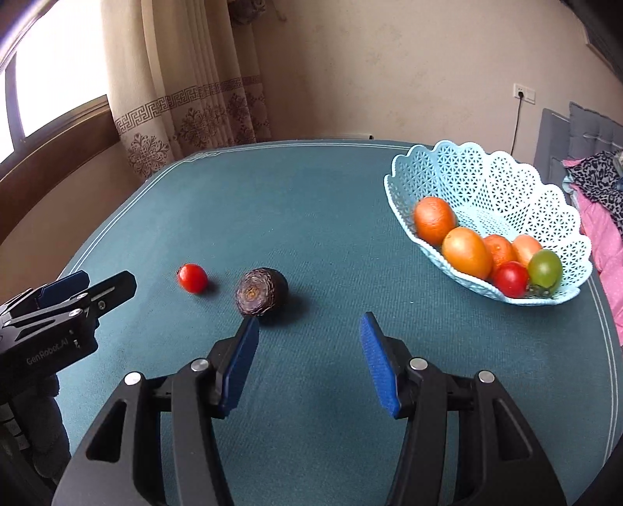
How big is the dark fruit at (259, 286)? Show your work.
Actual size: about 3.3 cm
Endpoints: (255, 268), (266, 312)
Size in pixels = sqrt((266 - 255)^2 + (312 - 268)^2) = 45 px
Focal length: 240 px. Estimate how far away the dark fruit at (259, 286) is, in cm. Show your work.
Distance = focal length * actual size / size in pixels = 240 * 3.3 / 45 = 17.6 cm
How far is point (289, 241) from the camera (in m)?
0.231
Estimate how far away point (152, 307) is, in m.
0.191
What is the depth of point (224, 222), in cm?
27.0
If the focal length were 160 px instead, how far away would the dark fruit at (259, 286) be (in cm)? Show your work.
Distance = focal length * actual size / size in pixels = 160 * 3.3 / 45 = 11.7 cm
